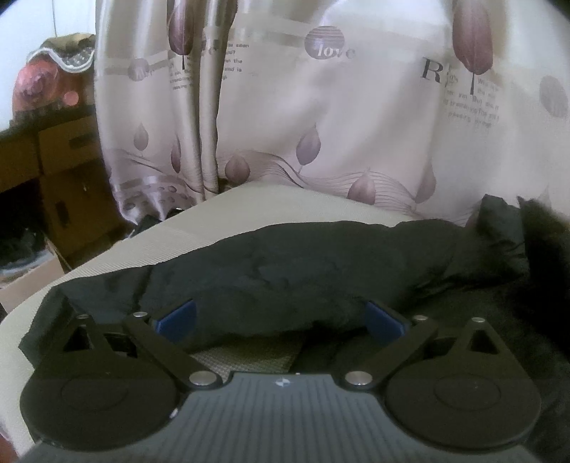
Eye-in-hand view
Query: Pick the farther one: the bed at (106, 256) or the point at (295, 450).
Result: The bed at (106, 256)
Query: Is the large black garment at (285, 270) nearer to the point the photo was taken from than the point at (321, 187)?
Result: Yes
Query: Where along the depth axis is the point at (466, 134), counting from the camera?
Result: 34.8 cm
